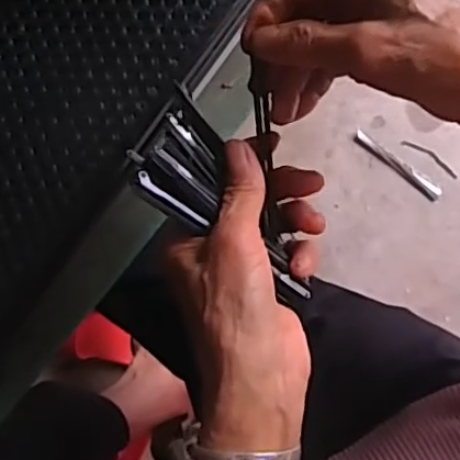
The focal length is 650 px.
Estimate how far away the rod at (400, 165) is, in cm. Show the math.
Edges: (354, 134), (439, 197)
True size ≈ 18.0 cm
Size in pixels = √((439 - 354)² + (197 - 134)²) = 106 px
Depth = focal length × true size / size in pixels = 650 × 18.0 / 106 = 110.4 cm
